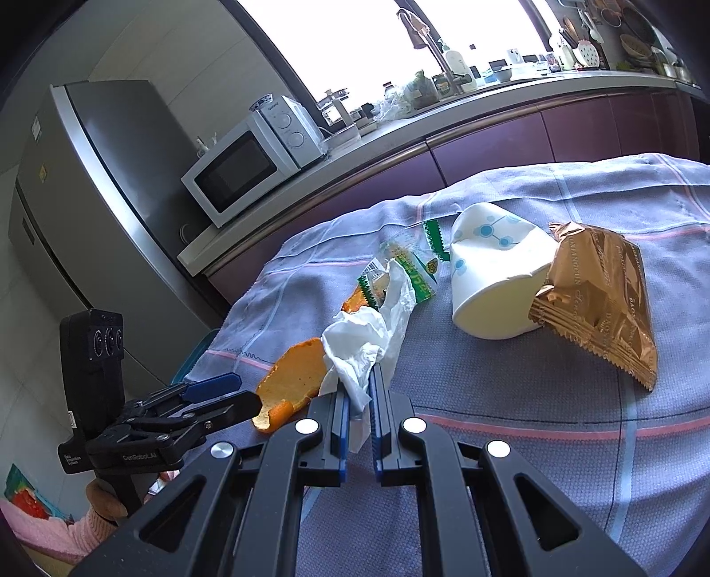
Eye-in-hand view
Operator: In terms of distance from the camera, does point (388, 429) exceed point (452, 219)?
Options: No | Yes
Robot: No
Operator: What's the z-distance of point (277, 191) from the camera?
Options: 42.8 inches | 27.5 inches
Robot: 27.5 inches
Operator: Is point (201, 218) in front of point (395, 405), as seen from the camera?
Options: No | Yes
Robot: No
Operator: If I drew a straight line from point (452, 219) to point (395, 405), how long would it be?
Options: 9.0 inches | 14.3 inches
Robot: 9.0 inches
Operator: Say the depth of point (250, 317).
Options: 13.7 inches | 20.2 inches
Robot: 13.7 inches
Operator: How much is the distance from point (283, 303) to point (277, 191)?
Options: 20.3 inches | 41.1 inches
Robot: 20.3 inches
Operator: Report the point-to-point distance between point (250, 317) and point (388, 429).
Options: 5.7 inches | 12.2 inches | 2.7 inches
Robot: 12.2 inches
